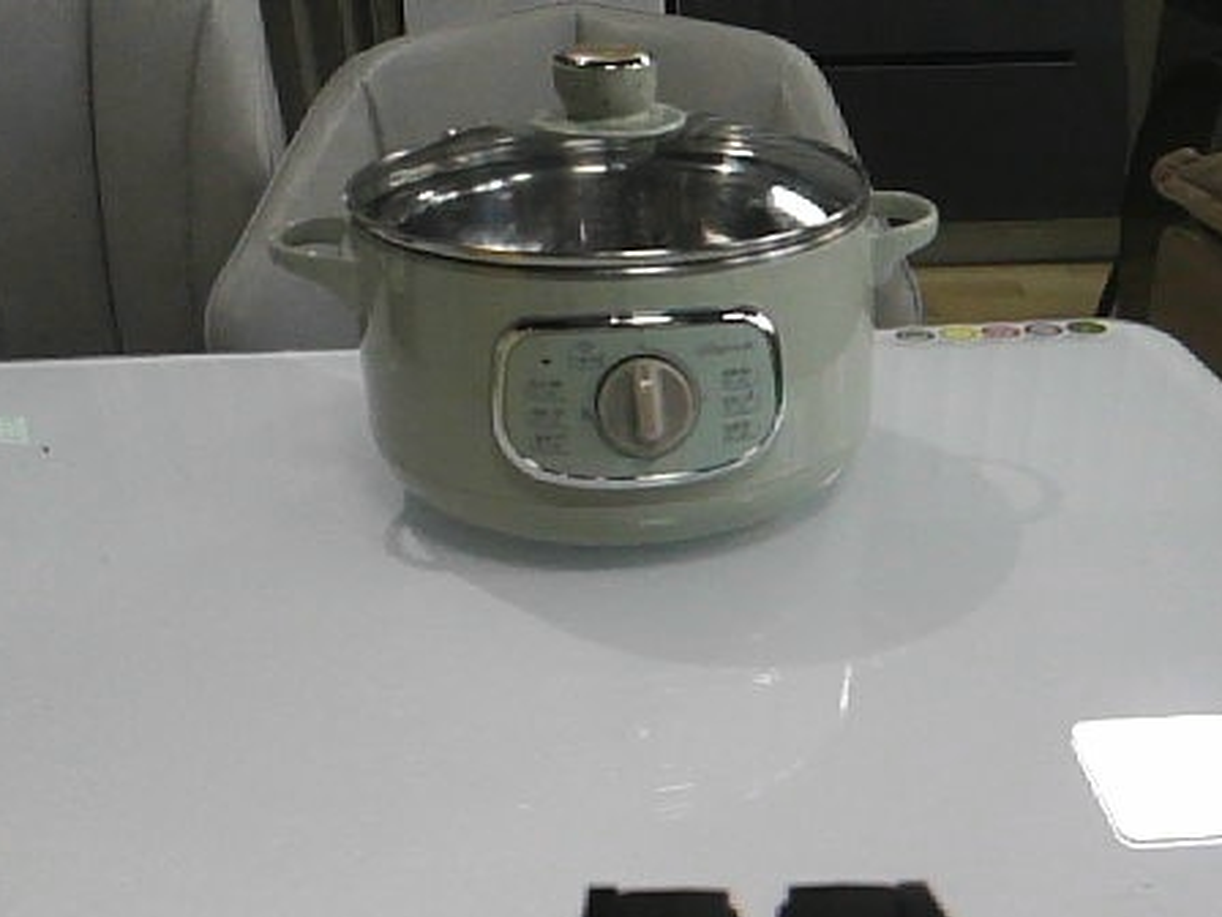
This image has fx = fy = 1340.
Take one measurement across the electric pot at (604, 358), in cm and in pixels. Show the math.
True size ~ 26.0 cm
Edge pixels: (391, 462), (853, 156)
Size in the image = sqrt((853 - 391)**2 + (462 - 156)**2) = 554 px
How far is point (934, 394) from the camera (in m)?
0.779
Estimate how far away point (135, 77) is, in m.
1.279
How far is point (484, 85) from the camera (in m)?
0.925
